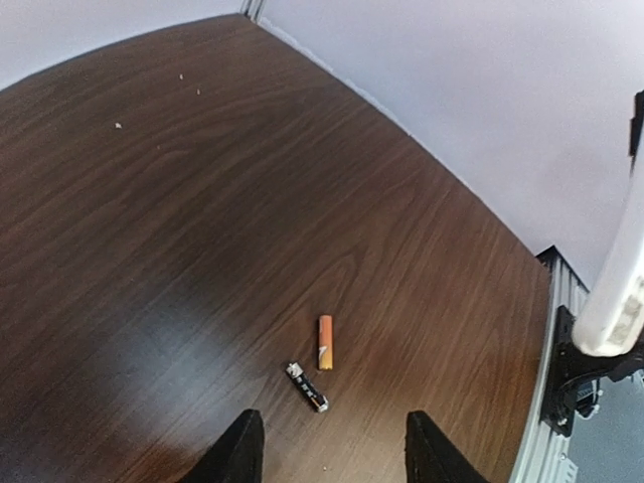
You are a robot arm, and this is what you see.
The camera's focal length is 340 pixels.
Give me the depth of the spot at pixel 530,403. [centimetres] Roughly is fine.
Around 33 cm

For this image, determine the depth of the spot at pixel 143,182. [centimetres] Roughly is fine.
Around 26 cm

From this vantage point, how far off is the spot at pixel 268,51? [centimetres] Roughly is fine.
Around 45 cm

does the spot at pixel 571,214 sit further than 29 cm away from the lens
Yes

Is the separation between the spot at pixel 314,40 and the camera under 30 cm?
No

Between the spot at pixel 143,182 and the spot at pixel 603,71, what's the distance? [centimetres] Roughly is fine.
Around 57 cm

